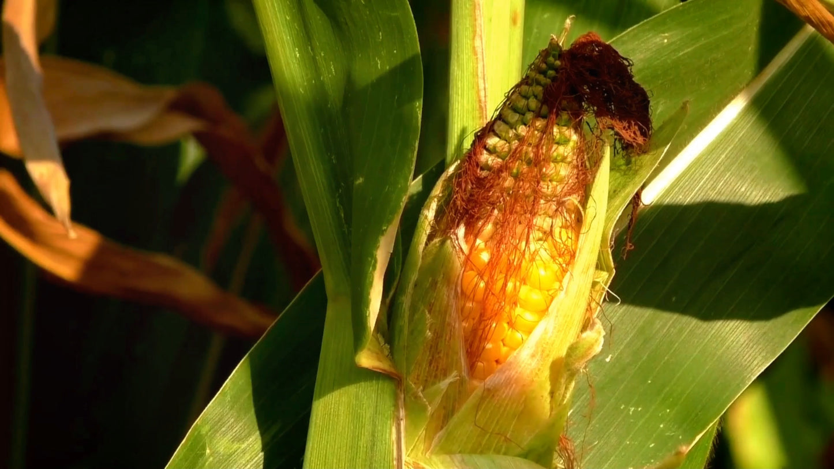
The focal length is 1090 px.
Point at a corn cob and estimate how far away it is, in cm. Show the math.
Location: (519, 217)
Edge pixels: (487, 376), (552, 41)
Span in pixels = √((552 − 487)² + (376 − 41)²) = 341 px
Actual span ≈ 13.5 cm
Distance from the camera = focal length × actual span ÷ span in pixels = 1090 × 13.5 ÷ 341 = 43.2 cm
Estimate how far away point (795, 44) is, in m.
0.55
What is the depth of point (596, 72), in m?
0.43
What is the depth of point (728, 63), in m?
0.53
